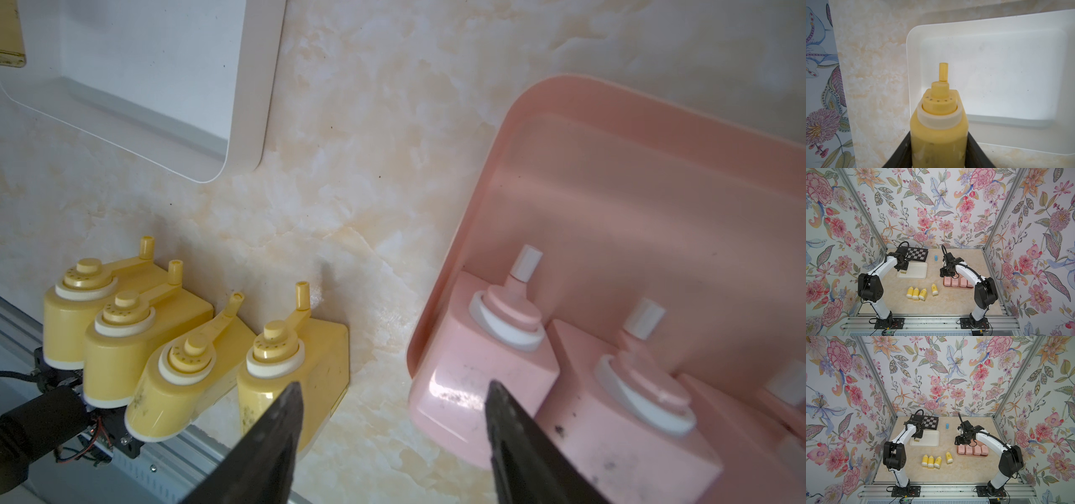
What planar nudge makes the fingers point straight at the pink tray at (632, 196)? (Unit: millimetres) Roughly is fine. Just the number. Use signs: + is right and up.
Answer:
+137, +37
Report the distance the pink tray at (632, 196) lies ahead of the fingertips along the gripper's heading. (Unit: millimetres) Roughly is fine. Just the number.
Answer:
95
